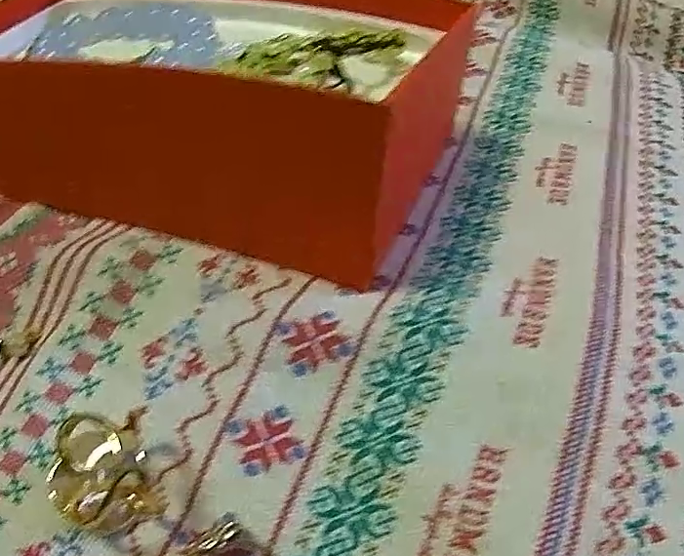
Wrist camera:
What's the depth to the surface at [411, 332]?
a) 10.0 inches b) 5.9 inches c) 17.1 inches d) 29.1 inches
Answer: b
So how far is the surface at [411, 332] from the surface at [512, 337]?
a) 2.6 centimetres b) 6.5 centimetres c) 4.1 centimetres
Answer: a
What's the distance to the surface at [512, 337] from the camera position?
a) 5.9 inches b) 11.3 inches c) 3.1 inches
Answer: a
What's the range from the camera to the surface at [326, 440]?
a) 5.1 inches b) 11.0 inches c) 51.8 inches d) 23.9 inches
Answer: a
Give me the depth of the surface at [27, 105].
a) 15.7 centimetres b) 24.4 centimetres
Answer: a
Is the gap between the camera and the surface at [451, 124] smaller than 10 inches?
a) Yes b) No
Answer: a
